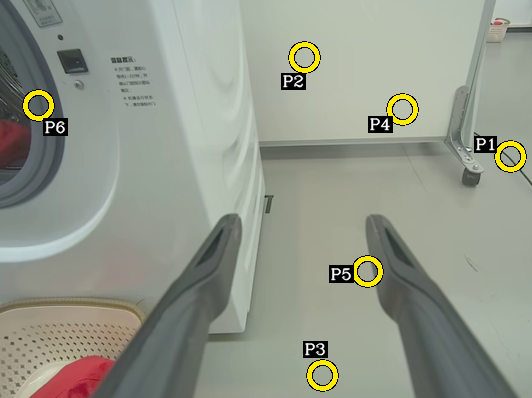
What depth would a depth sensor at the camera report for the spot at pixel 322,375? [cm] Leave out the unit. 47.0
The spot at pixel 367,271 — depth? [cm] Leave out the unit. 63.4
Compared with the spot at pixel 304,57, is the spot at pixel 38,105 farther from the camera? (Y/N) N
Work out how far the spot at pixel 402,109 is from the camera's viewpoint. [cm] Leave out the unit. 88.7
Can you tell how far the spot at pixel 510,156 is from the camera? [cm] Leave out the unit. 94.8
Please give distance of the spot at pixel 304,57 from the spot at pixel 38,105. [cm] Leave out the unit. 66.6
